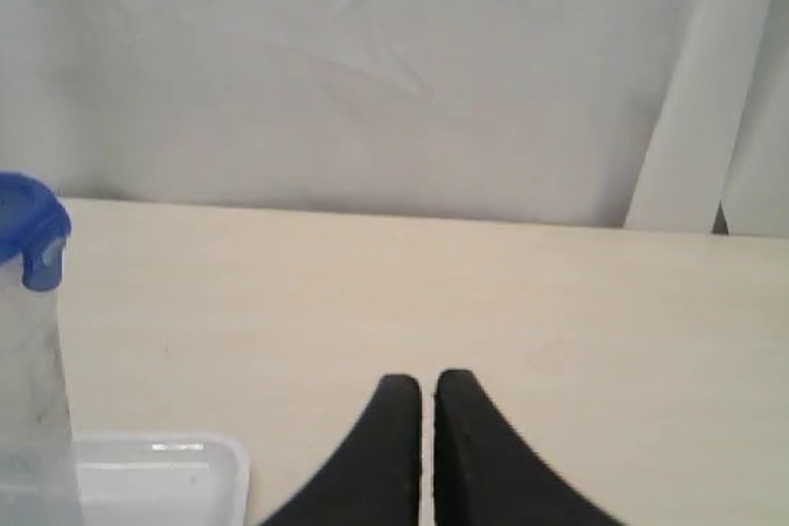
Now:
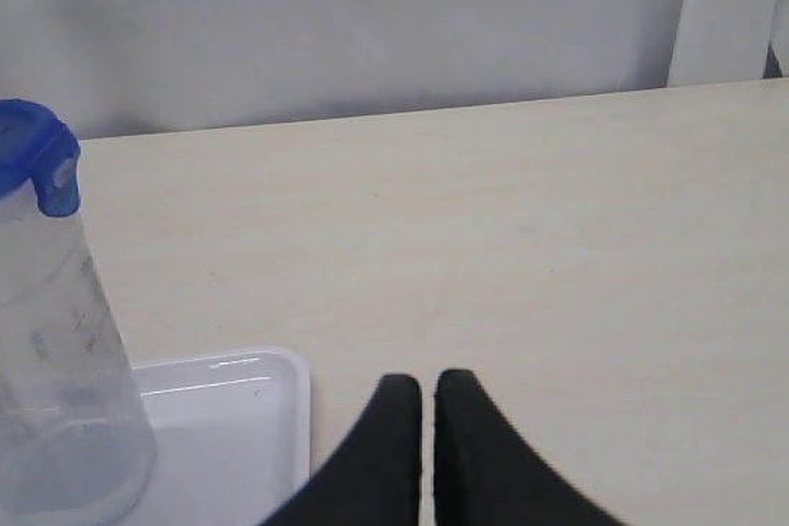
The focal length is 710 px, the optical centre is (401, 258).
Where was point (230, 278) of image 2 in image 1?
[184, 356]
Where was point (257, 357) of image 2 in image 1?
[199, 443]
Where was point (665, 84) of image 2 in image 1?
[624, 225]
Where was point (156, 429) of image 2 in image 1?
[85, 505]
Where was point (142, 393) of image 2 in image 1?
[78, 468]
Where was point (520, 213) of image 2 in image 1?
[475, 330]
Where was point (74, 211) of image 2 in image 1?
[54, 287]
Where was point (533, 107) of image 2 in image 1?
[500, 228]
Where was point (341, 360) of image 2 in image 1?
[282, 456]
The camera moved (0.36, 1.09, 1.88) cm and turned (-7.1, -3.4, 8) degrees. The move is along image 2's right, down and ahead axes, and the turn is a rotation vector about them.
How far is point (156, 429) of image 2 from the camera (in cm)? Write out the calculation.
Same point in image 1: (85, 505)
Lens distortion: small
Without the rotation = (85, 505) rotated by (7.1, 3.4, -8) degrees = (174, 442)
Shift in x = 174 − 156 = 18 px
Pixels from centre = 174 − 401 = -227 px
Depth = (focal length × move right − pixels from centre × move ahead) / shift = (710 × 0.36 − (-227) × 1.88) / 18 = (255.6 − (-426.76)) / 18 = 682.36 / 18 = 37.9 cm
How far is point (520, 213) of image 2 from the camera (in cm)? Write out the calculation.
Same point in image 1: (475, 330)
Lens distortion: small
Without the rotation = (475, 330) rotated by (7.1, 3.4, -8) degrees = (521, 228)
Shift in y = 228 − 213 = 15 px
Pixels from centre = 228 − 258 = -30 px
Depth = (focal length × move down − pixels from centre × move ahead) / shift = (710 × 1.09 − (-30) × 1.88) / 15 = (773.9 − (-56.4)) / 15 = 830.3 / 15 = 55.4 cm
